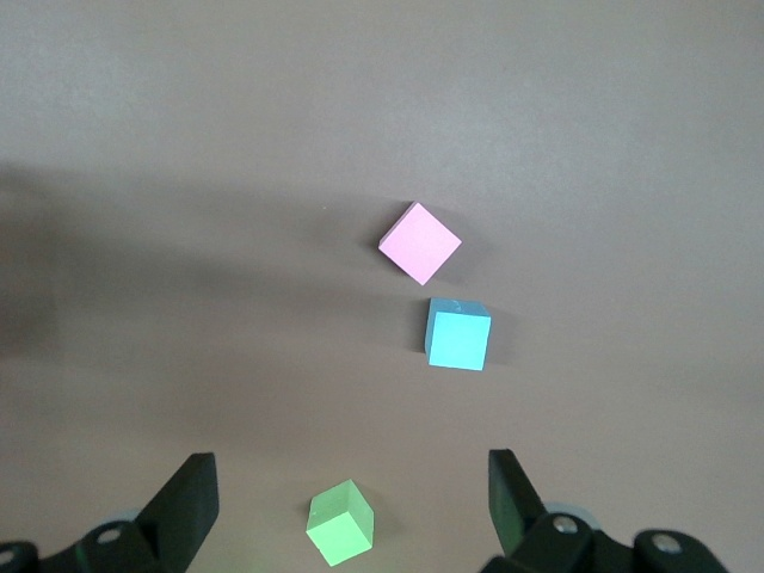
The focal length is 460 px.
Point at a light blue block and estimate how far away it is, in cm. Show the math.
Location: (458, 334)
Edge pixels: (426, 331), (488, 337)
Span in pixels = sqrt((488 - 426)^2 + (337 - 331)^2) = 62 px
Physical span ≈ 6.5 cm
Distance = focal length * physical span / span in pixels = 460 * 6.5 / 62 = 48.2 cm
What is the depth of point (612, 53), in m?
0.472
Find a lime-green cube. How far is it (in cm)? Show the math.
Location: (340, 522)
Edge pixels: (309, 539), (372, 507)
Span in pixels = sqrt((372 - 309)^2 + (539 - 507)^2) = 71 px
Physical span ≈ 8.8 cm
Distance = focal length * physical span / span in pixels = 460 * 8.8 / 71 = 57.0 cm
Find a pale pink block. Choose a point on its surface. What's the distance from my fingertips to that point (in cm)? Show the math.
Where the fingertips would meet: at (354, 456), depth ≈ 16.4 cm
Pale pink block: at (419, 244), depth ≈ 45.9 cm
Ahead = object depth - fingertip depth = 45.9 - 16.4 = 29.5 cm
Right of the fingertips ≈ 4.5 cm
Down from the fingertips ≈ -10.4 cm
Total distance = sqrt(ahead^2 + right^2 + down^2) = sqrt(29.5^2 + 4.5^2 + (-10.4)^2) = 31.6 cm
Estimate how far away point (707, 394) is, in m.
0.561
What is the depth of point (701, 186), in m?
0.502
